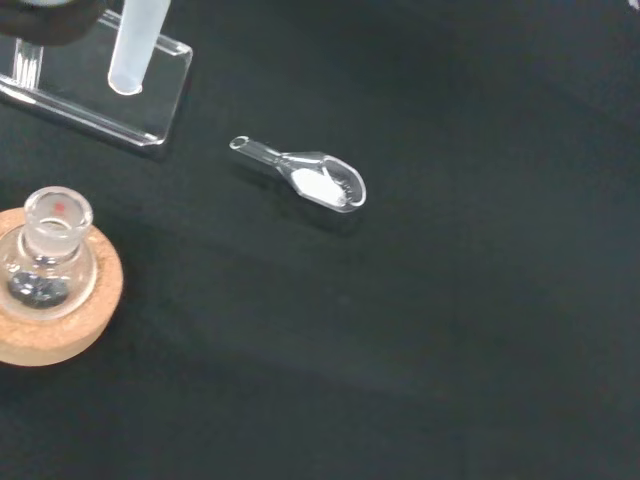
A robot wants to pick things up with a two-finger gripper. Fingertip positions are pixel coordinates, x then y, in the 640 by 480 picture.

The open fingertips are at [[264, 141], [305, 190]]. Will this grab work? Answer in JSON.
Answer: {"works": false, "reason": "slips"}

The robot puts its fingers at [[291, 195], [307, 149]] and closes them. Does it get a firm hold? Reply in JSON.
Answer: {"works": true}

